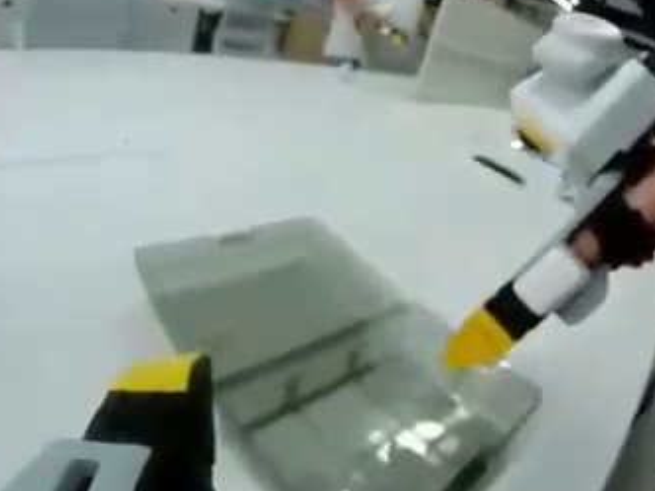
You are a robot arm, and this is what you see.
- Roughly how much farther back than point (371, 420) is point (338, 107)? I need it in centimetres. Answer in a sentence.
- In this image, point (338, 107) is behind point (371, 420) by roughly 62.7 cm.
- How far away does point (438, 129) sit from the point where this was shot? I need it in centimetres. Answer in a sentence.
- Point (438, 129) lies at roughly 93.8 cm from the camera.
- Could you figure out which of point (206, 294) and point (484, 211) is farther away? Answer in a sentence.
- Comparing point (484, 211) and point (206, 294), the more distant object is point (484, 211).
